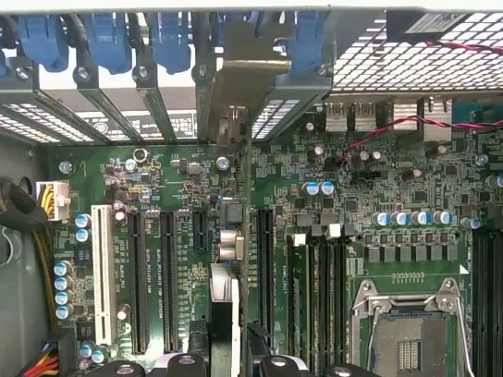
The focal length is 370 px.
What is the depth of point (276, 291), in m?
0.237
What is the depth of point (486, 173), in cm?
23.8
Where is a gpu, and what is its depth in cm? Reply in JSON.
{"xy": [226, 316], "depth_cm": 13.9}
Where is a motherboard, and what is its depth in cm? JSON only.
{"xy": [357, 178], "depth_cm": 23.5}
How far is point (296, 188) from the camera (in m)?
0.236
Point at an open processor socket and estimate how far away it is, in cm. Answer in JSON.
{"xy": [413, 345], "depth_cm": 23.9}
